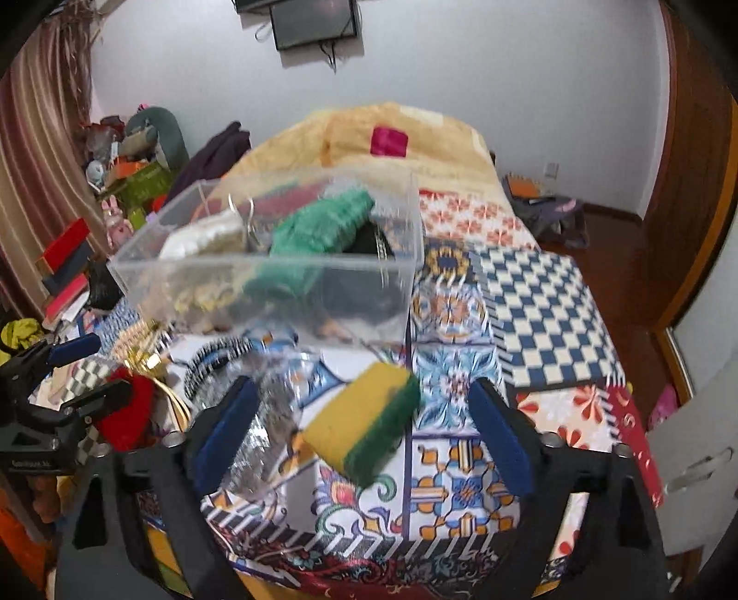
Pick the nearer of the point at (210, 123) and the point at (289, 75).
the point at (289, 75)

The point at (383, 130) nearer to the lens than the point at (574, 318)? Return a boolean.
false

the camera and the point at (200, 133) more than 2.1 m apart? Return a boolean.
false

For the point at (329, 97) and the point at (316, 184), which is farther from the camera?
the point at (329, 97)

Please determine how far apart the point at (329, 97) and the point at (210, 123) are.
0.73 m

